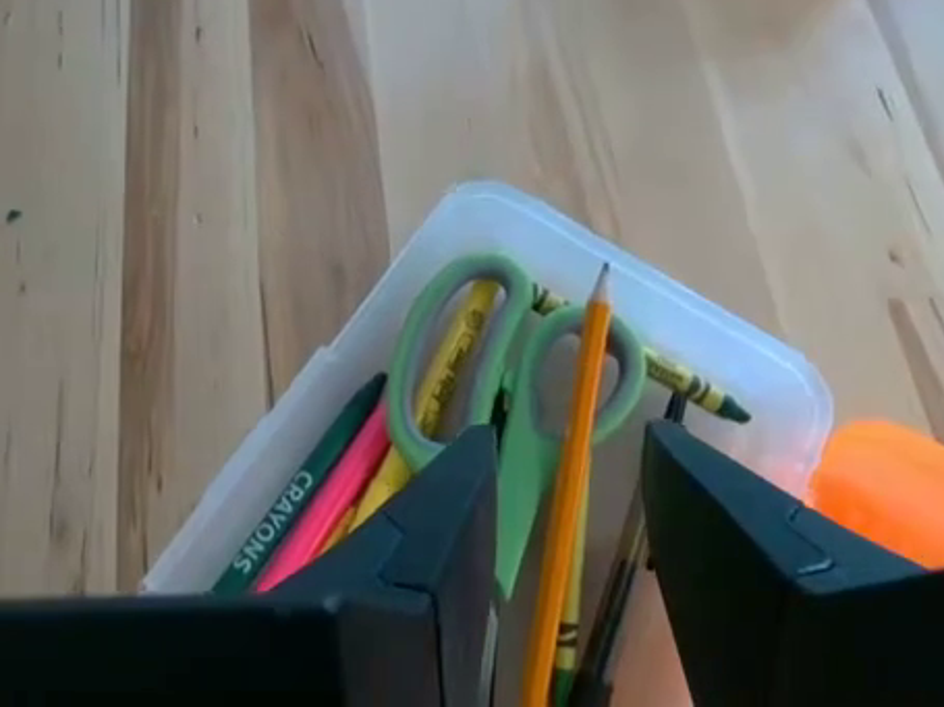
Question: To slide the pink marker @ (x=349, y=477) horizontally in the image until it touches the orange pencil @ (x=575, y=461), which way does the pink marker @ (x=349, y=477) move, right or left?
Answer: right

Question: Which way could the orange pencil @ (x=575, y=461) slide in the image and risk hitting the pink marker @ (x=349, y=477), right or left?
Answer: left

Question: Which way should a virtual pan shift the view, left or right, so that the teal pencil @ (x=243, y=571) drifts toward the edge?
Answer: right

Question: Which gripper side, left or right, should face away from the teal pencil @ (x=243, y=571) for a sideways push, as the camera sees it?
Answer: right

